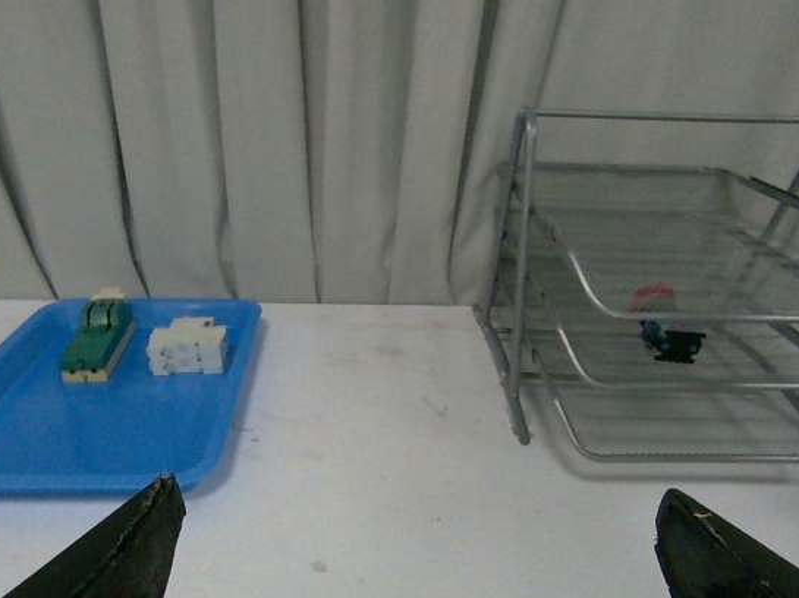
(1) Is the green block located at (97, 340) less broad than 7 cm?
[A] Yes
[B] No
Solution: [A] Yes
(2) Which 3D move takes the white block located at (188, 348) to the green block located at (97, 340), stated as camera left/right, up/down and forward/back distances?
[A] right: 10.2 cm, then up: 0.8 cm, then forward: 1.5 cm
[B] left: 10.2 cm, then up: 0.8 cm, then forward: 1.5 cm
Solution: [B] left: 10.2 cm, then up: 0.8 cm, then forward: 1.5 cm
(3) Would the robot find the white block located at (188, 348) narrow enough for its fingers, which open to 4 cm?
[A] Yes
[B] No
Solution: [B] No
